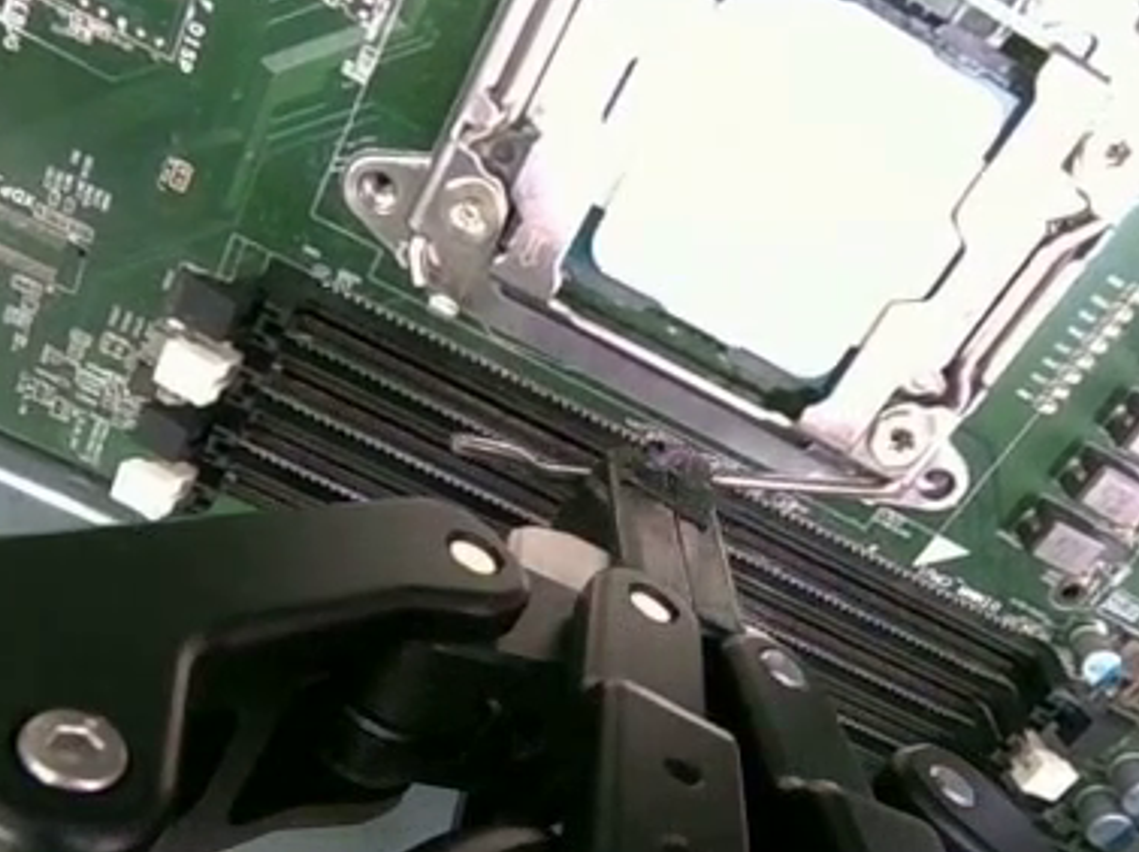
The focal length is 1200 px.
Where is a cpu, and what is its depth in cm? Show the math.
Location: (802, 143)
Endpoints: (712, 334), (885, 25)
Span in pixels = √((885 - 712)² + (334 - 25)²) = 354 px
Real span ≈ 4.3 cm
Depth = focal length · real span / span in pixels = 1200 · 4.3 / 354 = 14.6 cm
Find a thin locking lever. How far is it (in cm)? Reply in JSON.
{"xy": [490, 448], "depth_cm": 18.3}
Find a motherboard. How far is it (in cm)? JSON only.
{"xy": [95, 61], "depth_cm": 15.6}
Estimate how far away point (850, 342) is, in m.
0.166
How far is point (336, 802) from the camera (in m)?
0.110
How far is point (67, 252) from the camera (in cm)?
17.0
